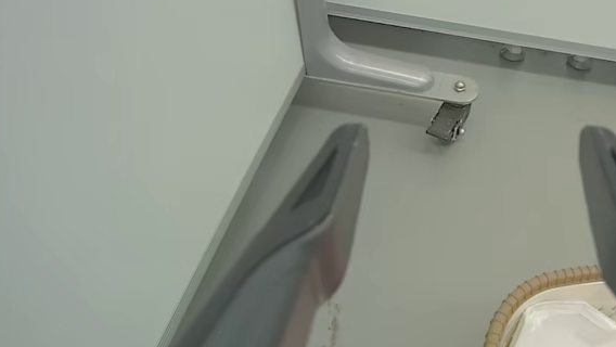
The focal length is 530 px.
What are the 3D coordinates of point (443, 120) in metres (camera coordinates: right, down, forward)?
(0.157, -0.060, 0.610)

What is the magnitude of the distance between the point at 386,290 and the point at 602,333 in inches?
8.51

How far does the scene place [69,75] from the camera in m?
0.30

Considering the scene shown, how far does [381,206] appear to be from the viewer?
609 mm

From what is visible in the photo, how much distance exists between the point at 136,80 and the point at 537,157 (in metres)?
0.47

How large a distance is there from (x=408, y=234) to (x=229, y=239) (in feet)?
0.61

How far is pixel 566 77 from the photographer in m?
0.71

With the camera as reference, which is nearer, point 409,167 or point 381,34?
point 409,167

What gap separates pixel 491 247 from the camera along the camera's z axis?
56.1 cm

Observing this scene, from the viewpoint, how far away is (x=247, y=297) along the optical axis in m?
0.08

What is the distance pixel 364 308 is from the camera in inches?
21.24

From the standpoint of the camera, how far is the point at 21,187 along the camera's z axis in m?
0.29

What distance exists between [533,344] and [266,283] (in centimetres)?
37.2

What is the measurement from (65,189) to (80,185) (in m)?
0.01

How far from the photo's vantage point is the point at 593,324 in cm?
39.3

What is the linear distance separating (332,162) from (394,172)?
1.788ft

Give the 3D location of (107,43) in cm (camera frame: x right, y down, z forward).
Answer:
(-10.5, -7.1, 31.8)

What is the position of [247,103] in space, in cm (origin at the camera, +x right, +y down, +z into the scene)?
(-5.2, -6.4, 51.2)

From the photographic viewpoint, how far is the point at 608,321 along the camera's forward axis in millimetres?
389

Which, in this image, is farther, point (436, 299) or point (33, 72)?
point (436, 299)

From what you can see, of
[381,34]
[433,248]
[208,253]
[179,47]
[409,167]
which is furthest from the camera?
[381,34]

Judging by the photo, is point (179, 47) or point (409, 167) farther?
point (409, 167)

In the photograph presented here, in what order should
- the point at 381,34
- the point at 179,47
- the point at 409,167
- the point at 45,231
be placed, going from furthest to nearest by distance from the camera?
the point at 381,34 > the point at 409,167 > the point at 179,47 > the point at 45,231
